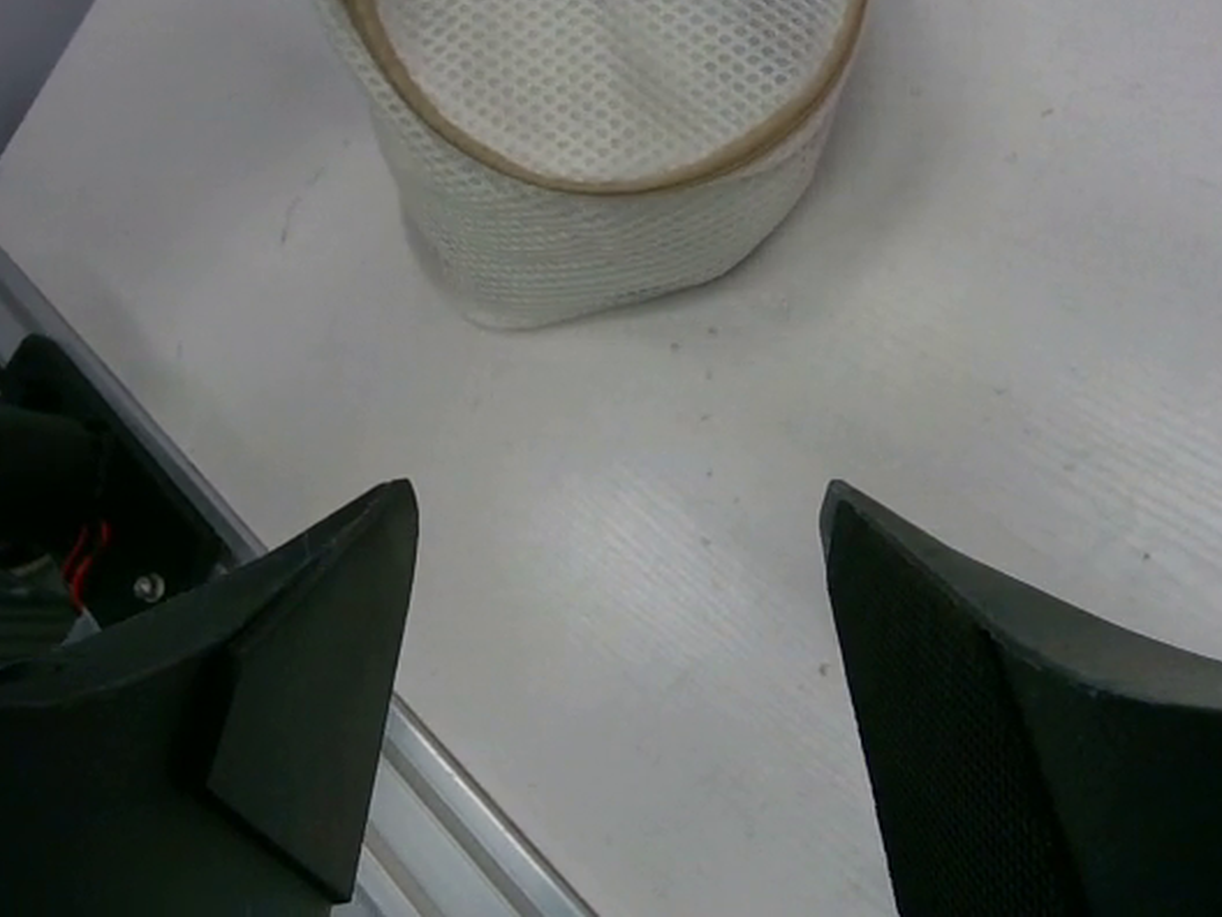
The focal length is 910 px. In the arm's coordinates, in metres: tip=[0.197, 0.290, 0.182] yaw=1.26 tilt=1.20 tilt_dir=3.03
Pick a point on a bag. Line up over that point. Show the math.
Bag: pixel (602, 84)
Where the gripper would land: (847, 561)
Gap right in the image: about -0.039 m
Gap up in the image: about 0.128 m
Image right, in the arm's axes = (cos(yaw), sin(yaw)) = (cos(1.26), sin(1.26)) = (0.306, 0.952)
Image up, in the arm's axes = (-sin(yaw), cos(yaw)) = (-0.952, 0.306)
Move = gap right * image right + gap up * image up = -0.039 * (0.306, 0.952) + 0.128 * (-0.952, 0.306) = (-0.134, 0.002) m
Goal = tip + move = (0.197, 0.290) + (-0.134, 0.002) = (0.063, 0.292) m
Distance to move = sqrt((-0.134)^2 + 0.002^2) = 0.134 m
Lined up before moving (within 0.02 m)? 0.134 >= 0.02, so no
